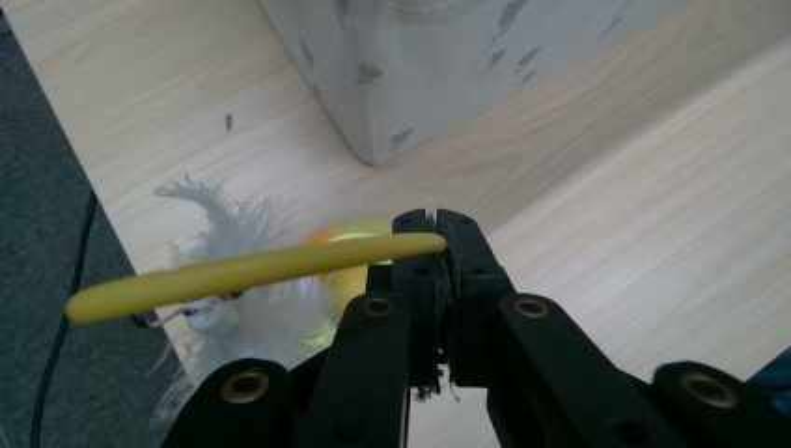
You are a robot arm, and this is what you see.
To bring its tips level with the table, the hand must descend 8 inches.
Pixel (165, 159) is 0 inches above the table.
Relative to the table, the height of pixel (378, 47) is 6 inches.
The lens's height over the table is 12 inches.
